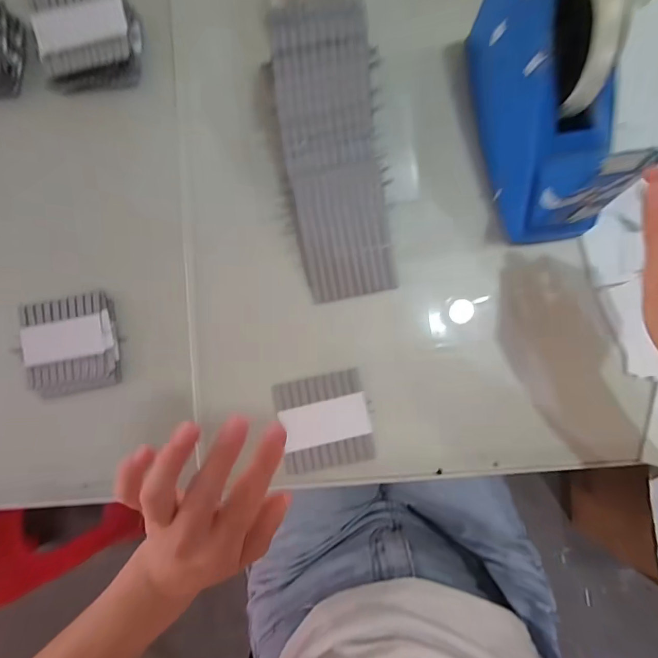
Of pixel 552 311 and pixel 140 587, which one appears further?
pixel 552 311

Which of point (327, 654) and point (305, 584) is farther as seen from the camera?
point (305, 584)

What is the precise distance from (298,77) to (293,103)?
2.0 centimetres

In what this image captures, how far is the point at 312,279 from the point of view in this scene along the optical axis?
0.333m

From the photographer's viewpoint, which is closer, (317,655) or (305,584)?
(317,655)

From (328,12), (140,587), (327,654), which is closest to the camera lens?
(140,587)

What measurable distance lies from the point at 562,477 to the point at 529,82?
1081mm

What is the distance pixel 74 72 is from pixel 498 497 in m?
0.659

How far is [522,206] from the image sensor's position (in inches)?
12.05

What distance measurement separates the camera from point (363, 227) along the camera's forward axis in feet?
1.076

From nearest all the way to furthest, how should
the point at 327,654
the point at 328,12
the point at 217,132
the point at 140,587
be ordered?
the point at 140,587 < the point at 328,12 < the point at 327,654 < the point at 217,132

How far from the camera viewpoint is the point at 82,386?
1.081 ft

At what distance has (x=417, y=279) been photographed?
33.4 cm

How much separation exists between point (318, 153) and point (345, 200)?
0.047 m

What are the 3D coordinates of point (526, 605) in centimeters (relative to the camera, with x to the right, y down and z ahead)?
(20.0, 27.9, 38.9)

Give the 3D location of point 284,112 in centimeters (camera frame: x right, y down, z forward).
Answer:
(-3.9, -18.9, 30.9)

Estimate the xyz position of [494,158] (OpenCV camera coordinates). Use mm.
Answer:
(147, -153, 326)

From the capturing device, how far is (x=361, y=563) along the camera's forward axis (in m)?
0.395

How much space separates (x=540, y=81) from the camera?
0.269 metres

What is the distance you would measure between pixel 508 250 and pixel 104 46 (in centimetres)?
43.7

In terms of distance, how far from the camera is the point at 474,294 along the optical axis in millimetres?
335

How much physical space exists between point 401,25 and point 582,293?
320 millimetres

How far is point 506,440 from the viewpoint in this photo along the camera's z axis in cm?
32.4
